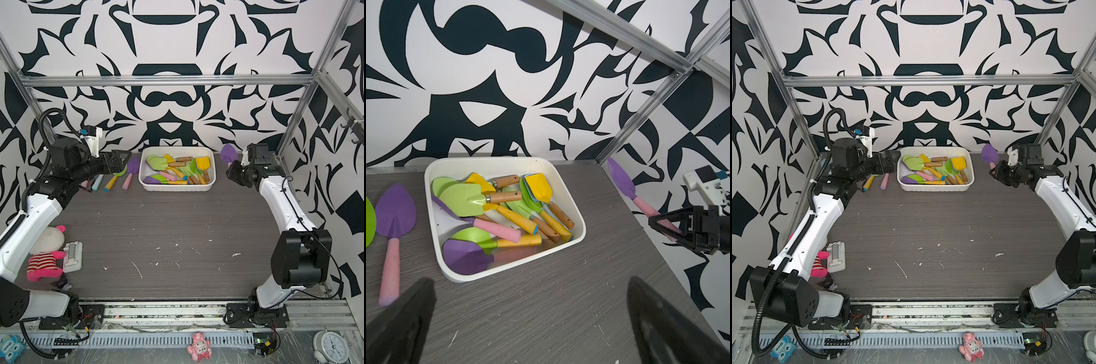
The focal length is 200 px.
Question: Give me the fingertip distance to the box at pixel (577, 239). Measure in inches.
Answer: ~16.2 in.

